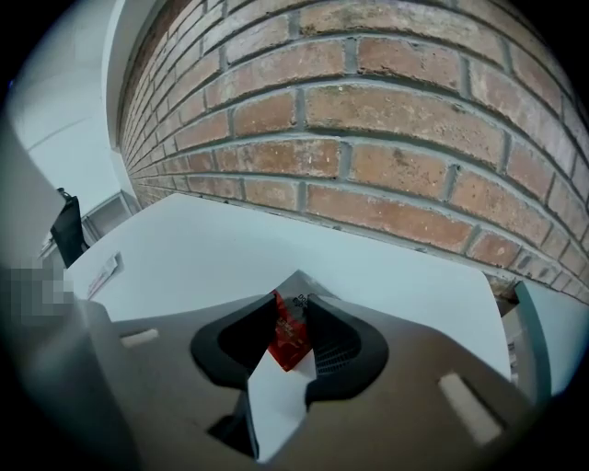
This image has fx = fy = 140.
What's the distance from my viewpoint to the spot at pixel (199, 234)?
about 201 mm
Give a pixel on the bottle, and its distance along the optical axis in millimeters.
no bottle visible
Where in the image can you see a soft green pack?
not visible
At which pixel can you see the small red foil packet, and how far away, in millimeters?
(287, 338), 97 mm
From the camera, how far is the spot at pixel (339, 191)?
about 167 mm
